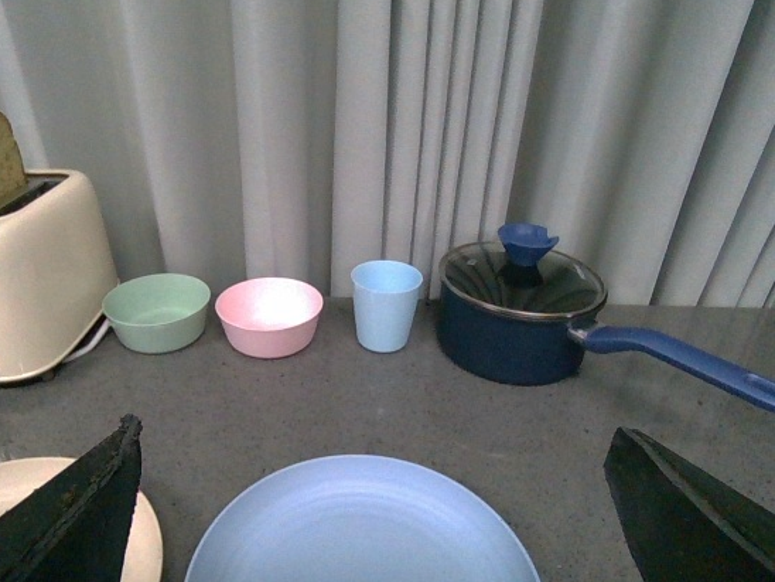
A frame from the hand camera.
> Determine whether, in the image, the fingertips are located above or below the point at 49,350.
below
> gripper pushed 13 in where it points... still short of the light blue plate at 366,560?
no
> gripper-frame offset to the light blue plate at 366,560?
right: 0.9 in / down: 10.6 in / forward: 6.9 in
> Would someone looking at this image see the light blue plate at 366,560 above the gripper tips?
no
